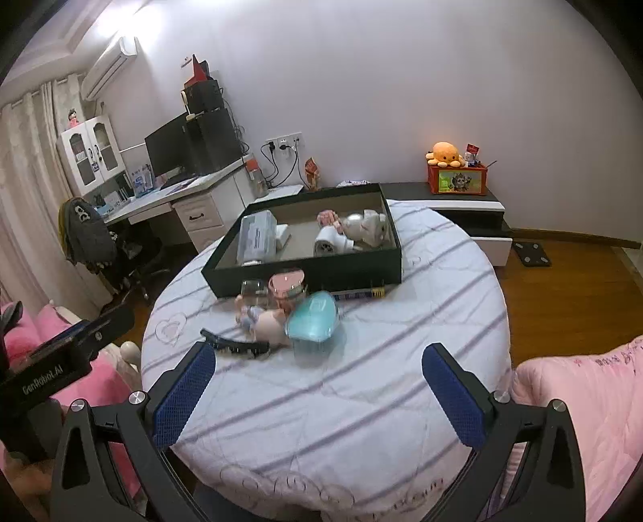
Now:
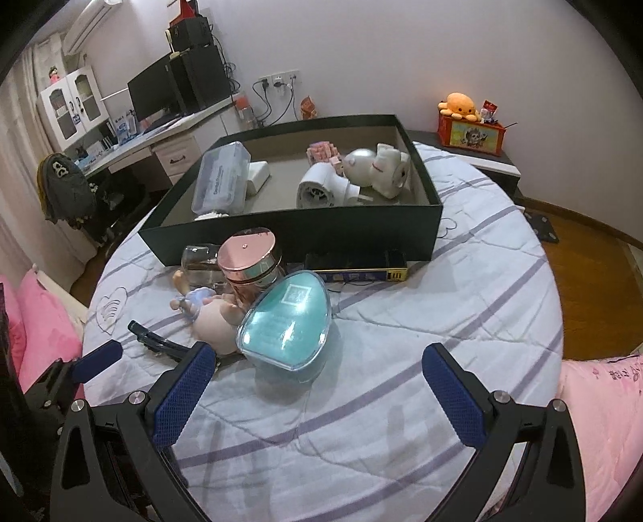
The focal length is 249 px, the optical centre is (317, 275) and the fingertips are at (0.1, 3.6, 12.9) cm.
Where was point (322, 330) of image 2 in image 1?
[334, 322]
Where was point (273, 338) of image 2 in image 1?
[305, 328]
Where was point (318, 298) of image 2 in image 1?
[330, 305]
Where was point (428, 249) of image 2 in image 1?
[397, 276]
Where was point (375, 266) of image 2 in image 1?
[364, 287]
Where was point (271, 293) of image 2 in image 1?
[302, 305]
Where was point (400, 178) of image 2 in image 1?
[381, 232]
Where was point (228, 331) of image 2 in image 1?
[278, 327]
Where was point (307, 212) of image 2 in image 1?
[320, 259]
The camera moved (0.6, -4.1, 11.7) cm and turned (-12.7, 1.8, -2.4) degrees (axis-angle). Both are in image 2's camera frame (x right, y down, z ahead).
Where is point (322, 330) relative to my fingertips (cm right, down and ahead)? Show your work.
In image 1: (334, 322)
Lens distortion: small
Corrected for the turn = (334, 322) rotated by (12.7, -1.8, 2.4) degrees = (325, 267)
Parallax in y = 267 − 330 = -63 px
Pixels from centre = 267 − 275 = -8 px
Depth = (focal length × move down − pixels from centre × move ahead) ÷ parallax = (249 × (-4.1) − (-8) × 11.7) ÷ (-63) = (-1020.9 − (-93.6)) ÷ (-63) = -927.3 ÷ (-63) = 14.7 cm
Right of the camera = (x − centre x) × depth ÷ focal length = (322 − 317) × 14.7 ÷ 249 = 0.3 cm
Down from the camera = (y − centre y) × depth ÷ focal length = (330 − 275) × 14.7 ÷ 249 = 3.2 cm
From the fingertips = (right, down, depth) − fingertips = (0.3, 3.2, 14.7) − (0.1, 3.6, 12.9) = (0.2, -0.4, 1.8) cm
Is that point where the fingertips would close? no
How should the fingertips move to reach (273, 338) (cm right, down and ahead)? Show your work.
In image 1: (305, 328)
Lens distortion: small
Corrected for the turn = (305, 328) rotated by (12.7, -1.8, 2.4) degrees = (296, 271)
Parallax in y = 271 − 338 = -67 px
Pixels from centre = 271 − 275 = -4 px
Depth = (focal length × move down − pixels from centre × move ahead) ÷ parallax = (249 × (-4.1) − (-4) × 11.7) ÷ (-67) = (-1020.9 − (-46.8)) ÷ (-67) = -974.1 ÷ (-67) = 14.5 cm
Right of the camera = (x − centre x) × depth ÷ focal length = (273 − 317) × 14.5 ÷ 249 = -2.6 cm
Down from the camera = (y − centre y) × depth ÷ focal length = (338 − 275) × 14.5 ÷ 249 = 3.7 cm
From the fingertips = (right, down, depth) − fingertips = (-2.6, 3.7, 14.5) − (0.1, 3.6, 12.9) = (-2.7, 0.1, 1.6) cm
Is that point where the fingertips would close? maybe
